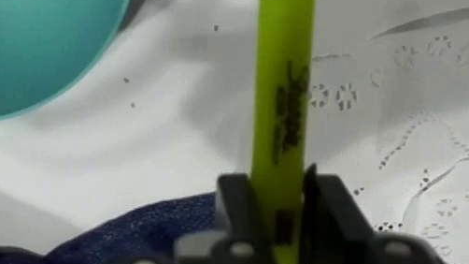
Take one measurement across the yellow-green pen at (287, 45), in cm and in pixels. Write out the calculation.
Physical size: about 1.1 cm
Opposite edges: (257, 44), (311, 47)
Size in the image = sqrt((311 - 257)^2 + (47 - 44)^2) = 54 px
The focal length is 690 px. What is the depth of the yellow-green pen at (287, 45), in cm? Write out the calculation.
Depth = focal length * physical size / size in the image = 690 * 1.1 / 54 = 14.1 cm
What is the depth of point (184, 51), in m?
0.353
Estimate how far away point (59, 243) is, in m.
0.429
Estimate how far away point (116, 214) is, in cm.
41.6
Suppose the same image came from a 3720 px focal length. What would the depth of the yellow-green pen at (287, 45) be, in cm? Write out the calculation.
Depth = focal length * physical size / size in the image = 3720 * 1.1 / 54 = 75.8 cm
